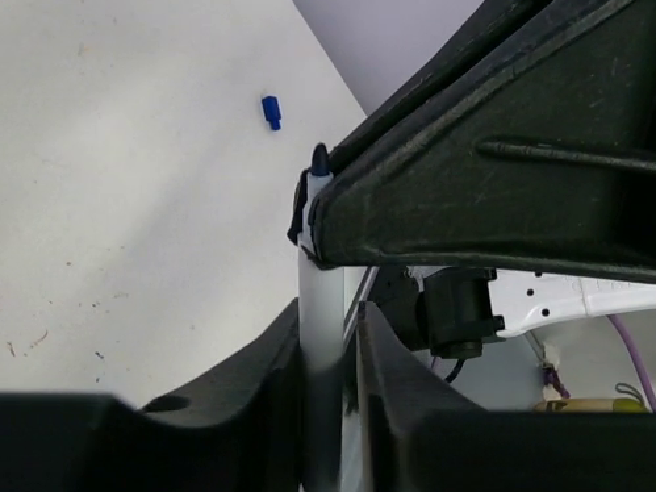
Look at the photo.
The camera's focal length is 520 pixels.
Operator: Distance between pixel x=572, y=48 and the thin white pen seen at x=322, y=365 please
Robot: 0.076 meters
Operator: Tell me the distance from the camera to the dark blue pen cap seen at x=271, y=111.
Robot: 0.527 meters
Operator: In terms of distance to the camera, which is greater: the thin white pen seen at x=322, y=365 or pixel x=80, y=61?
Robot: pixel x=80, y=61
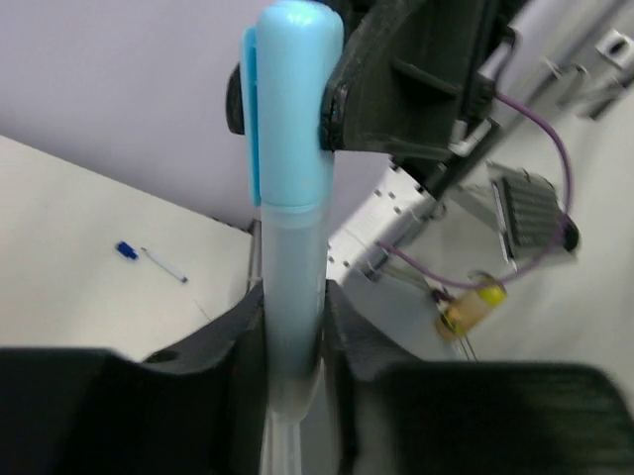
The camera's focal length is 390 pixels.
Operator: Distance between the table seen at x=80, y=298 and pixel x=630, y=184 please
Robot: 1.218 meters
Operator: Tell me the distance from the camera to the table seen at x=80, y=298.
Robot: 0.506 meters
Operator: In terms of distance to the camera, which is greater: pixel x=89, y=151 or pixel x=147, y=264?
Robot: pixel x=89, y=151
